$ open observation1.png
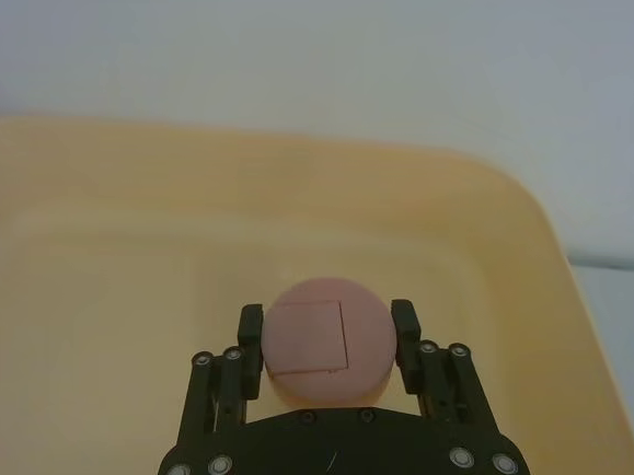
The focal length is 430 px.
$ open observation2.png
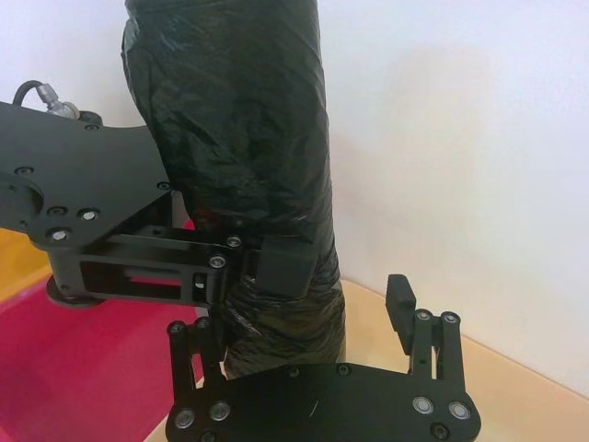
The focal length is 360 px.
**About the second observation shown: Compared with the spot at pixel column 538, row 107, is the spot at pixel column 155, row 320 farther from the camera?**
Yes

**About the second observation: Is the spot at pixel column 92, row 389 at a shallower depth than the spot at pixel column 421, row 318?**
No

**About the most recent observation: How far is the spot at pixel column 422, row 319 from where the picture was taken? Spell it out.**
Fifteen centimetres

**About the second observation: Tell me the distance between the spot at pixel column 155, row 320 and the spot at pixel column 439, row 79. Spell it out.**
Thirty-three centimetres

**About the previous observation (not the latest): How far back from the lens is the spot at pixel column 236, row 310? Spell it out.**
Twenty-six centimetres

